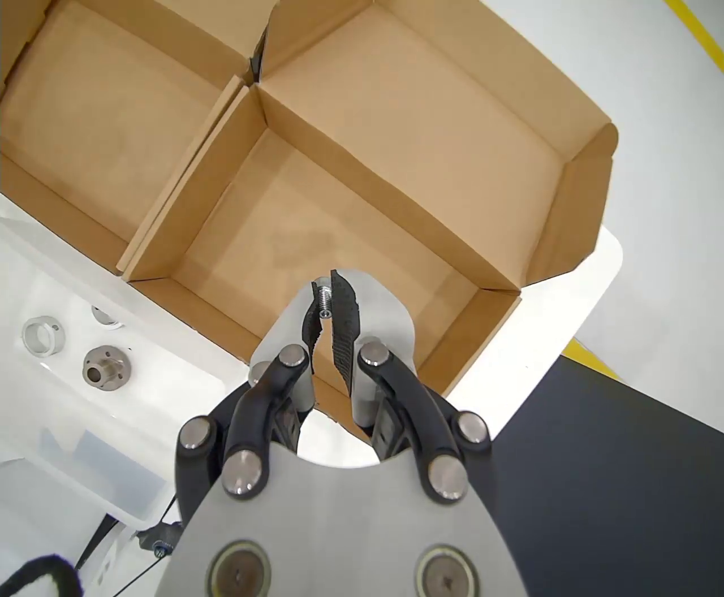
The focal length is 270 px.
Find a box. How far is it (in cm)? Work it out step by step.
Location: (405, 142)
Opposite edges: (189, 151), (600, 221)
Size in the image = √((600 − 189)² + (221 − 151)²) = 417 px
Physical size ≈ 38.1 cm
Distance from the camera = focal length × physical size / size in the image = 270 × 38.1 / 417 = 24.7 cm
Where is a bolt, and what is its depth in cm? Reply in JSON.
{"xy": [445, 471], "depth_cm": 5.6}
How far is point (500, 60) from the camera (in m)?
0.295
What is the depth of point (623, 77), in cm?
91.2
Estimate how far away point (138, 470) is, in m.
0.330
